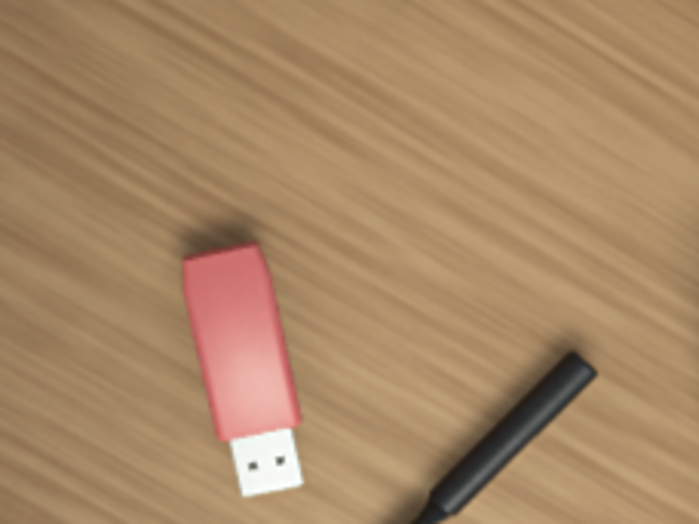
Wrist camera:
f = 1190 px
| range to pixel <179, 329> | 227 mm |
| Euclidean the USB stick located at <243, 363>–pixel <179, 329> | 15 mm |
| direct distance pixel <550, 99>–pixel <519, 311> | 40 mm |
| estimated 3D distance, pixel <605, 170> to pixel <679, 130> | 15 mm |
| the USB stick located at <243, 363> z-depth | 221 mm |
| depth reading for pixel <550, 99> | 227 mm |
| pixel <679, 130> depth (from camera) | 230 mm |
